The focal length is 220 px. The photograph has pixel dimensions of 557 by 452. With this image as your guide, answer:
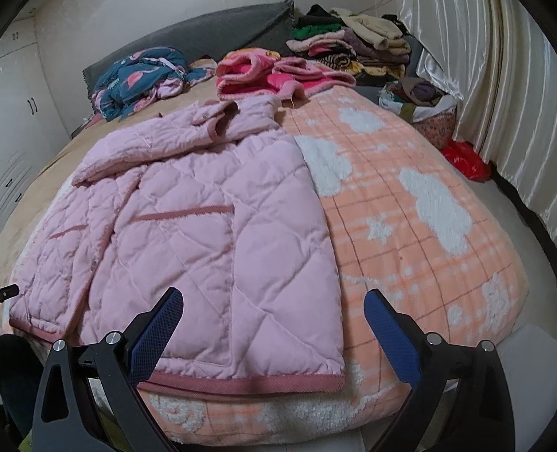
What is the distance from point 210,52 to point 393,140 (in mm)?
1954

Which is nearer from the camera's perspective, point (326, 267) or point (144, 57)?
point (326, 267)

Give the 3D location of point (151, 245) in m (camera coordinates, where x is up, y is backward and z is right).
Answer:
(-0.021, -0.211, -0.135)

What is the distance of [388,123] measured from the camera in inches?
16.10

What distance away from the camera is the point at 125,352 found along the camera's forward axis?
57 millimetres

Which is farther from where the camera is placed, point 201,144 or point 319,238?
point 201,144

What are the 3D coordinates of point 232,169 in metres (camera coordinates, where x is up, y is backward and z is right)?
(0.075, -0.288, -0.061)

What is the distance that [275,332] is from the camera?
0.14 m

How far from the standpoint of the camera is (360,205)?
257mm

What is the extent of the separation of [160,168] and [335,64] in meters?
1.49

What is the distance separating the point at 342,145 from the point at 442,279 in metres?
0.27

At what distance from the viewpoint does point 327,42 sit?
116.8cm

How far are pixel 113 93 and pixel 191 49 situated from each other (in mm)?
857

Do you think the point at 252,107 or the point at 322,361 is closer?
the point at 322,361

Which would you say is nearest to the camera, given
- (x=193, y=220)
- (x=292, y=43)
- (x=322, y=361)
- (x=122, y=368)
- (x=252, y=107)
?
(x=122, y=368)

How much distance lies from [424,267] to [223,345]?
0.669 ft

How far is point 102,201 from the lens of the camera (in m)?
0.30

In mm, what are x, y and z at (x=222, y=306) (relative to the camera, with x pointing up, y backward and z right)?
(-63, -164, -44)

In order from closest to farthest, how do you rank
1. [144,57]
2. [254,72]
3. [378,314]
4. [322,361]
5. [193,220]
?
[378,314]
[322,361]
[193,220]
[254,72]
[144,57]

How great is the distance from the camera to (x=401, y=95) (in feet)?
3.62

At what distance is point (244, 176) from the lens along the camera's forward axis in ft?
0.88

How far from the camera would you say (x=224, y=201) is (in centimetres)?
24.9

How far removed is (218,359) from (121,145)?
0.44 metres
